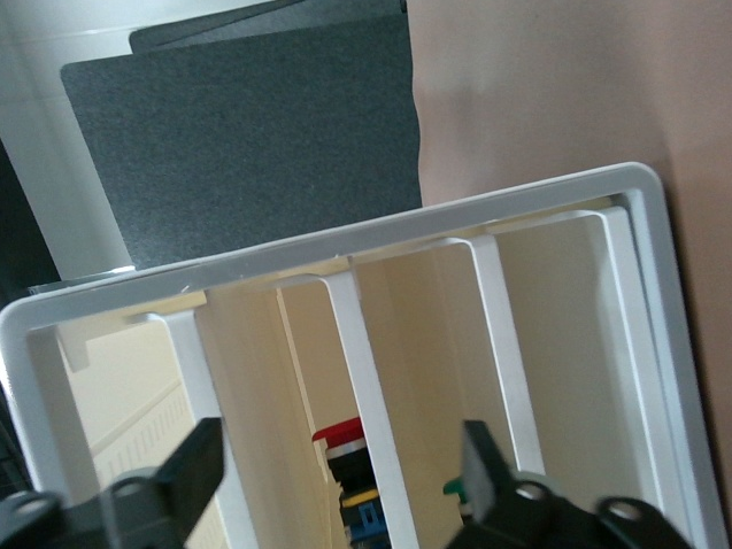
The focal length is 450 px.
How far does the red-capped button at (345, 435) lie from the point of view of this shot (m)? Leave out the unit.
Answer: 0.257
Taking 0.1 metres as the threshold, is the cabinet at (345, 245) beyond it from the camera?
Answer: yes
What distance separates the surface at (682, 280) from the camera (m)? Leave out the unit.
Answer: 0.207
